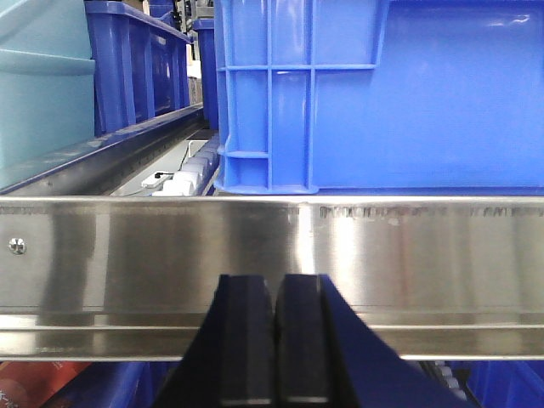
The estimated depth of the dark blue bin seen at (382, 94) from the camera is 27.7 centimeters.
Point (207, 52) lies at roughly 68.4 centimeters from the camera.
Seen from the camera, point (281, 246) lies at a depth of 23.7 centimeters.
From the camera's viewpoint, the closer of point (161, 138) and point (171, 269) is point (171, 269).
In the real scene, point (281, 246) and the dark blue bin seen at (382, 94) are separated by 12.3 centimeters, point to point.
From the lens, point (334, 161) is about 29.1 centimeters away.
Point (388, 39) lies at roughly 26.5 centimeters from the camera.
